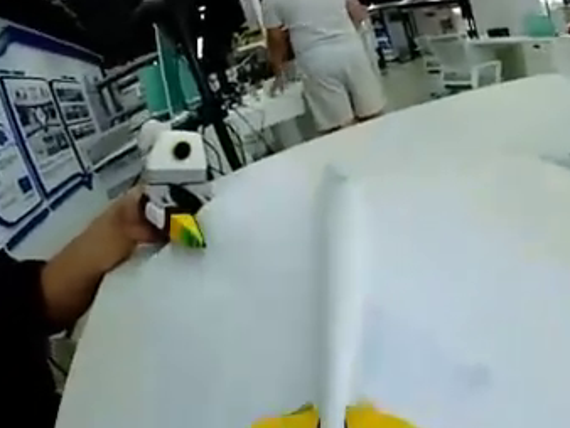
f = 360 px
Out of pixel (204, 98) and pixel (466, 221), closest to the camera is pixel (466, 221).
Out of pixel (429, 400) and pixel (129, 150), closest to the camera is pixel (429, 400).
Out of pixel (440, 9) and pixel (149, 248), closest to the camera is pixel (149, 248).
Pixel (491, 410) has a depth from the camera of 0.128 m.
